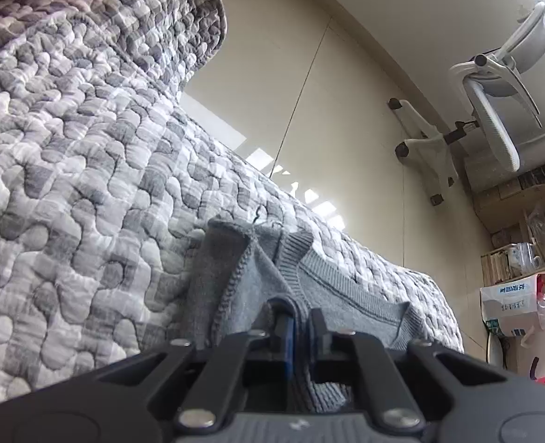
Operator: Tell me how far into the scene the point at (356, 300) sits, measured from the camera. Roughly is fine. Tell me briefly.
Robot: In camera coordinates, the point at (356, 300) has a depth of 12 in.
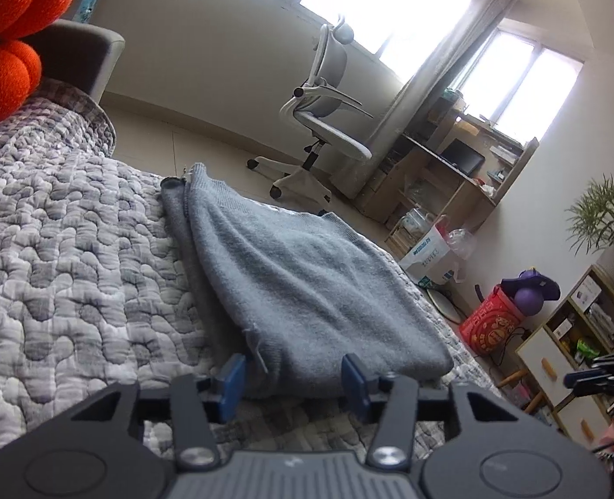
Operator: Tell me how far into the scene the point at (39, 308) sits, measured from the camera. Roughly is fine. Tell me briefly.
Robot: In camera coordinates, the point at (39, 308) has a depth of 5 in.
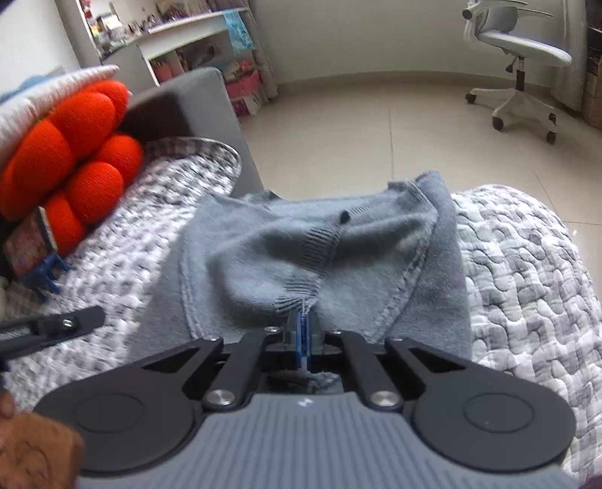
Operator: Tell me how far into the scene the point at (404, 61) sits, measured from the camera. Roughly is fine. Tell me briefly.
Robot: In camera coordinates, the point at (404, 61) has a depth of 57 in.
